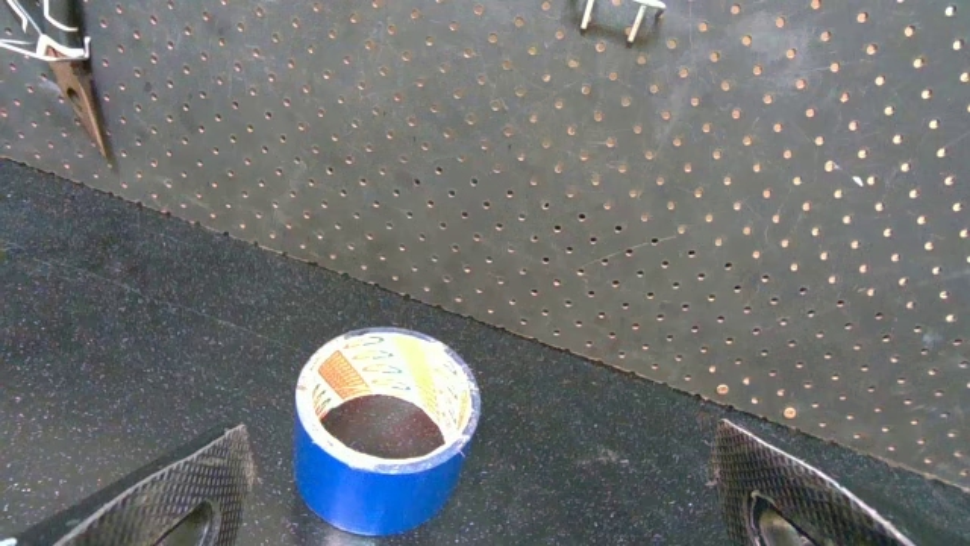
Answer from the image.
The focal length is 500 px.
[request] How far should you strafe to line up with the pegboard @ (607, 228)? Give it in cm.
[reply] Roughly 7.9 centimetres to the right for the pegboard @ (607, 228).
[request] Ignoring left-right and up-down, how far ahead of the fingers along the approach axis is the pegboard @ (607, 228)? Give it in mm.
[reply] Looks like 239 millimetres.
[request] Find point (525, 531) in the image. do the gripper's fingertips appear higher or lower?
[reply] The gripper's fingertips are higher in the image.
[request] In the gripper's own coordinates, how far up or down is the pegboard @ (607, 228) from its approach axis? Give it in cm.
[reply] The TCP, moving up or down in gripper coordinates to center on the pegboard @ (607, 228), needs to go 5.6 centimetres down.
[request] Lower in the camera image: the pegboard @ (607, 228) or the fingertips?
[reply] The fingertips are lower in the camera image.
